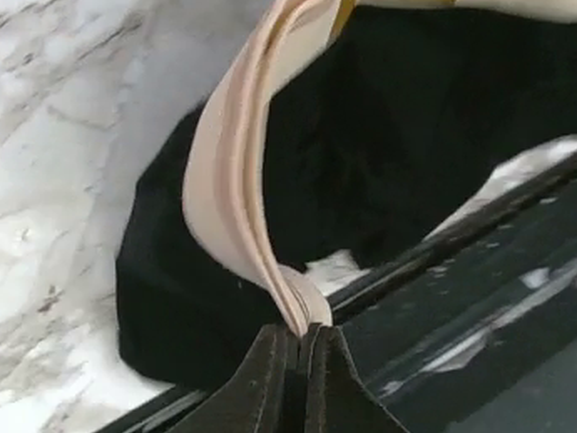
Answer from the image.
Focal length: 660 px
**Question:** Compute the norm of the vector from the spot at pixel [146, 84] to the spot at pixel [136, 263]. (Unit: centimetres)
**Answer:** ~8.2 centimetres

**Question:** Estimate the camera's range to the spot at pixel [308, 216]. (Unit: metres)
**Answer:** ~0.339 metres

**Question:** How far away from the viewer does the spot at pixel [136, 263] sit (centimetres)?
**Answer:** ~31.3 centimetres

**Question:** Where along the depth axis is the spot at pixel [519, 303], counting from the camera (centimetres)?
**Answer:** ~43.2 centimetres

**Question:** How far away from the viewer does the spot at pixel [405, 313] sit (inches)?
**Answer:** ~15.7 inches

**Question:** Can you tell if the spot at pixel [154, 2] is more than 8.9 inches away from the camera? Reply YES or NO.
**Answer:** YES

